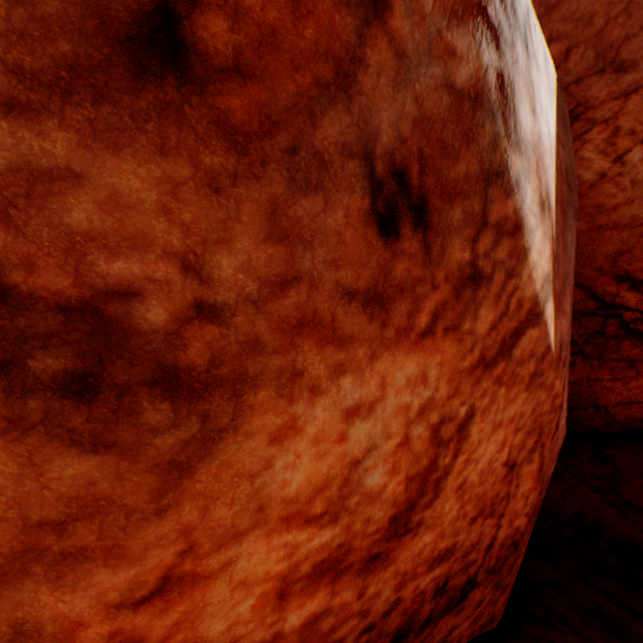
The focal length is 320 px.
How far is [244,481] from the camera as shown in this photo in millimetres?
1505

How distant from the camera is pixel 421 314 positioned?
72.8 inches

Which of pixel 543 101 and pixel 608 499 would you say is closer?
pixel 543 101

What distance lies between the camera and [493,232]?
200 centimetres

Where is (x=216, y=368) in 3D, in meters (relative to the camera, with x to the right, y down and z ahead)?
(-0.42, 0.19, 1.29)

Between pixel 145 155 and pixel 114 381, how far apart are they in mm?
804

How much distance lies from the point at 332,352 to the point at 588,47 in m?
7.57

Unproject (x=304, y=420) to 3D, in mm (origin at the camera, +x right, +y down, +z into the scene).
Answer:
(-83, 493, 1601)

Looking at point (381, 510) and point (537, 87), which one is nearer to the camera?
point (381, 510)

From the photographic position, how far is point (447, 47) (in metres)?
1.47

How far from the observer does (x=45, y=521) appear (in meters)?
1.20

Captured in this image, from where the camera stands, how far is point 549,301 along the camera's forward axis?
282cm

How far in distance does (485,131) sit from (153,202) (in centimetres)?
171

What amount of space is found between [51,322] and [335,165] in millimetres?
1197

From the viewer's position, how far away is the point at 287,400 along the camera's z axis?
1515mm

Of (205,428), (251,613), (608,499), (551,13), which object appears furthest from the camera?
(608,499)

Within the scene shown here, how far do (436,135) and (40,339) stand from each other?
186 cm

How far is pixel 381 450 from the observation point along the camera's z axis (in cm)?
198

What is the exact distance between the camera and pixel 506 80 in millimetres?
1879

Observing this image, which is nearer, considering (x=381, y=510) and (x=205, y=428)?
(x=205, y=428)

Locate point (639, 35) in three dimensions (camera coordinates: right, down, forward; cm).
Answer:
(518, -465, 523)

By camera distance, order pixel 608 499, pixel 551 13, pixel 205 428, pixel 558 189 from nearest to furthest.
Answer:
pixel 205 428, pixel 558 189, pixel 551 13, pixel 608 499

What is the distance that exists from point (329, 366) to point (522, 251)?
5.44 feet
